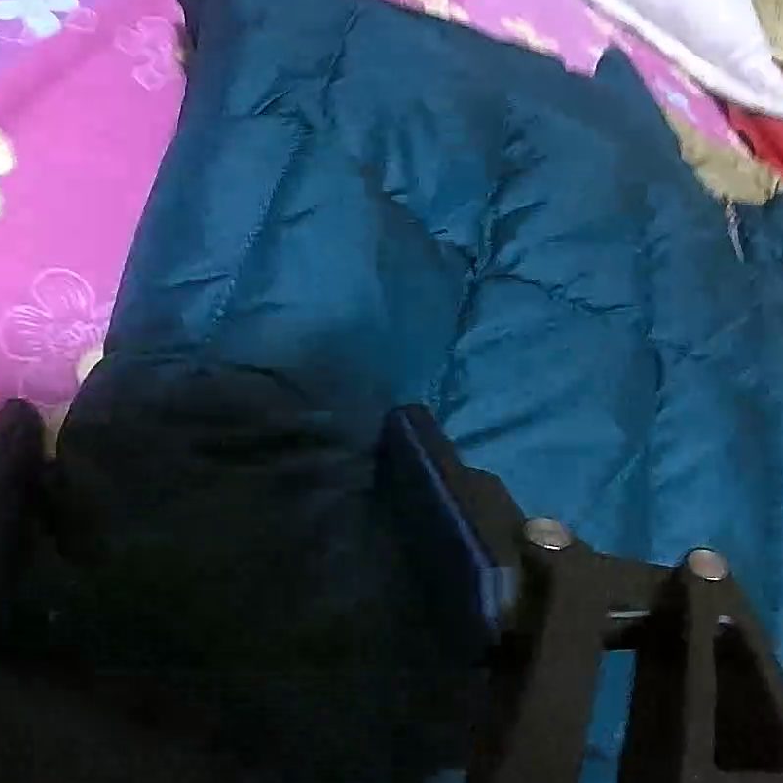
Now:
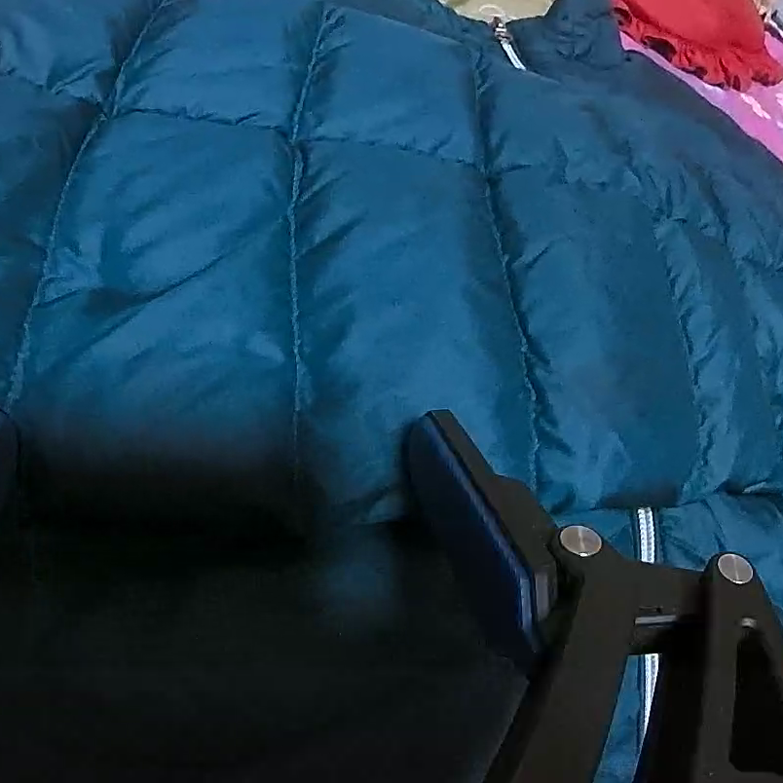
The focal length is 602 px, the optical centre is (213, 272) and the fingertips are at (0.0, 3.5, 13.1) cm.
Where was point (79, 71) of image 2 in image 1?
[458, 210]
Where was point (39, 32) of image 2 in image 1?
[423, 146]
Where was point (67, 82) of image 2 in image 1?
[448, 222]
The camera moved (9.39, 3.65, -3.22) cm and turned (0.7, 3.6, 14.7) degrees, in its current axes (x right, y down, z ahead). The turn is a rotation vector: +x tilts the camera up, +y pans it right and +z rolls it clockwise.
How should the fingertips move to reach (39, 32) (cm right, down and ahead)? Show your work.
Same point in image 1: (423, 146)
Lens distortion: too large to triangulate
Depth ≈ 17.8 cm
Right of the camera ≈ -5.6 cm
Down from the camera ≈ -7.7 cm
Offset = (right, down, depth) − fingertips = (-5.6, -7.7, 17.8) − (0.0, 3.5, 13.1) = (-5.6, -11.2, 4.7) cm
Between the fingers? no
